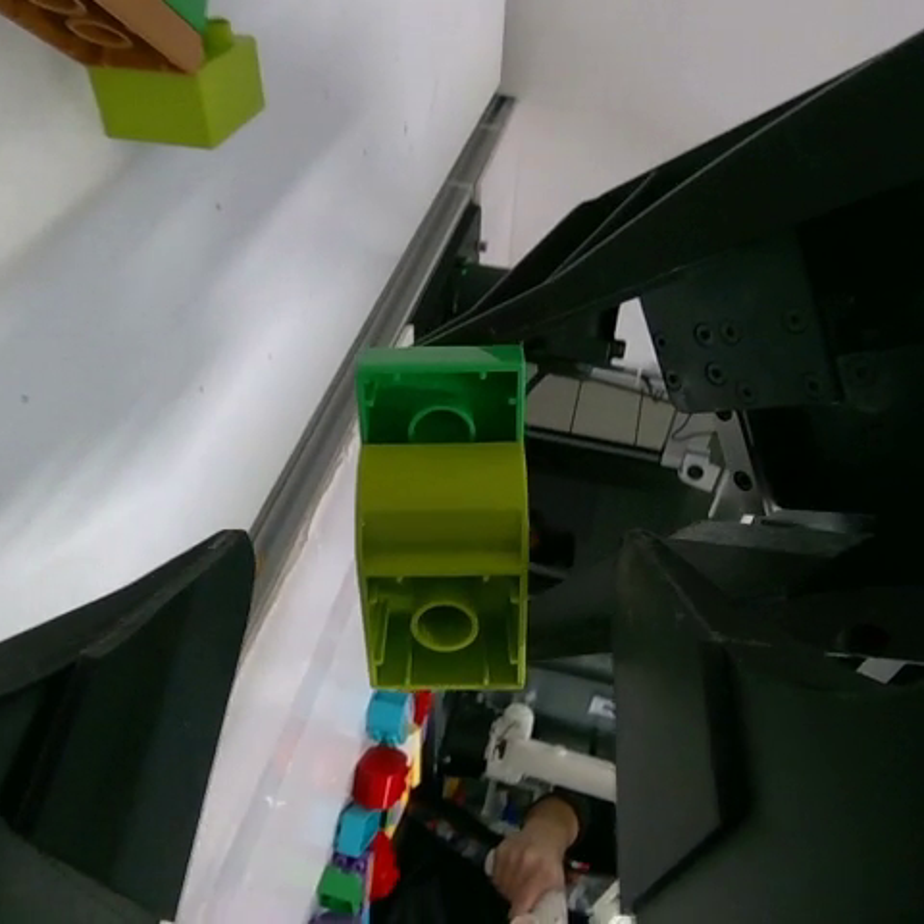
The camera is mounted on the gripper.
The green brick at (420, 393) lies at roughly 6 in from the camera.
